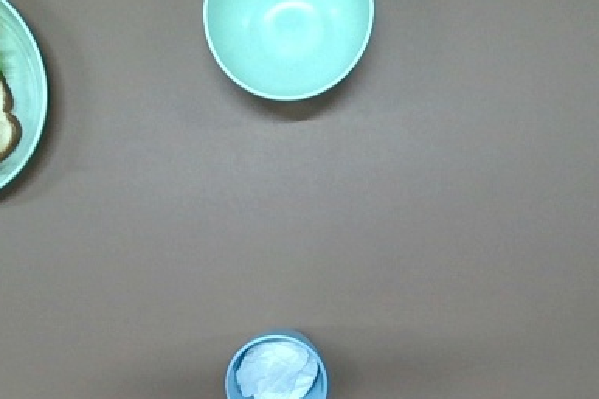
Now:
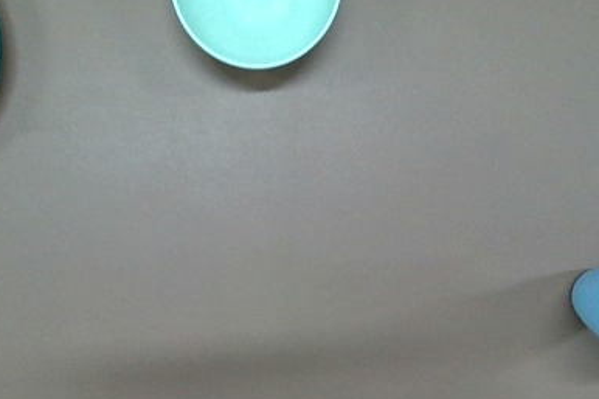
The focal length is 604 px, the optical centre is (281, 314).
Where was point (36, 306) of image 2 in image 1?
[86, 337]
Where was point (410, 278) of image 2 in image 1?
[455, 302]
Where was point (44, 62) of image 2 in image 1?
[89, 105]
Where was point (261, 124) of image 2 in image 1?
[299, 154]
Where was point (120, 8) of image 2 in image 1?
[159, 49]
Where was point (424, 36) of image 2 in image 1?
[462, 56]
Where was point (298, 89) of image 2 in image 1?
[335, 116]
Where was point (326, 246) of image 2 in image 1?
[367, 271]
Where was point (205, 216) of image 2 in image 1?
[246, 246]
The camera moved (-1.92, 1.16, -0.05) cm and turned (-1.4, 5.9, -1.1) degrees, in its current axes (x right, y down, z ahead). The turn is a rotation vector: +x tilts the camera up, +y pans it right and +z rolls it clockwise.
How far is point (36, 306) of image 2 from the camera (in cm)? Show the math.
Match in image 1: (86, 337)
Lens distortion: small
Corrected for the turn = (86, 337) rotated by (1.4, -5.9, 1.1) degrees = (15, 318)
Parallax in x = 15 - 36 = -21 px
Pixels from centre = 15 - 281 = -266 px
Depth = (focal length * move right - pixels from centre * move ahead) / parallax = (604 * (-1.92) - (-266) * (-0.05)) / (-21) = (-1159.68 - 13.3) / (-21) = -1172.98 / (-21) = 55.9 cm
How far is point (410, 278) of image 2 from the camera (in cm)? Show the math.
Match in image 1: (455, 302)
Lens distortion: small
Corrected for the turn = (455, 302) rotated by (1.4, -5.9, 1.1) degrees = (390, 290)
Parallax in x = 390 - 410 = -20 px
Pixels from centre = 390 - 281 = 109 px
Depth = (focal length * move right - pixels from centre * move ahead) / parallax = (604 * (-1.92) - 109 * (-0.05)) / (-20) = (-1159.68 - (-5.45)) / (-20) = -1154.23 / (-20) = 57.7 cm
